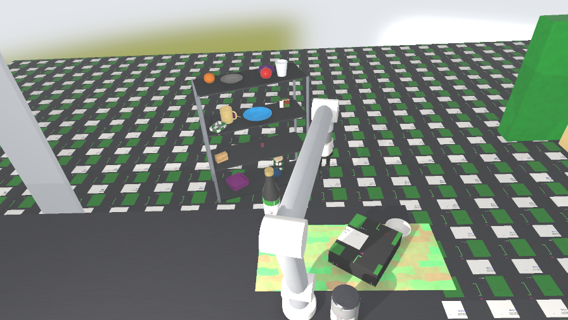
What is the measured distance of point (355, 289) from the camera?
93.7 cm

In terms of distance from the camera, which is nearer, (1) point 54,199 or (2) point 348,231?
(2) point 348,231

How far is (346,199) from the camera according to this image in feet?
8.618

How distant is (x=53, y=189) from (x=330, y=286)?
6.780ft

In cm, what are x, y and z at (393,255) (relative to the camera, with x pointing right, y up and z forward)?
(35.8, -31.1, 115.0)

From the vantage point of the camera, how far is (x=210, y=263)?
1158 mm

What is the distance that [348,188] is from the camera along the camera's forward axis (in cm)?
272.2

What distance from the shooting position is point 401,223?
4.055 ft

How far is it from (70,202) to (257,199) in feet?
4.169

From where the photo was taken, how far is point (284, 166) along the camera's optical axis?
2969 mm

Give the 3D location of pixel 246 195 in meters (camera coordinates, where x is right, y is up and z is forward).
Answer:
(-0.284, -0.270, 2.709)

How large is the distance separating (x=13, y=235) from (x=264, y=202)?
3.070ft

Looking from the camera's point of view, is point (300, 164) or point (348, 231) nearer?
point (300, 164)

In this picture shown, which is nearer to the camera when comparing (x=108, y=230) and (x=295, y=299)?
(x=295, y=299)

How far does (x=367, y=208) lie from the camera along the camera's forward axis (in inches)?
52.36

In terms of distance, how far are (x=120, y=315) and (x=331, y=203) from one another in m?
1.778

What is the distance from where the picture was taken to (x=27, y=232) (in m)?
1.307
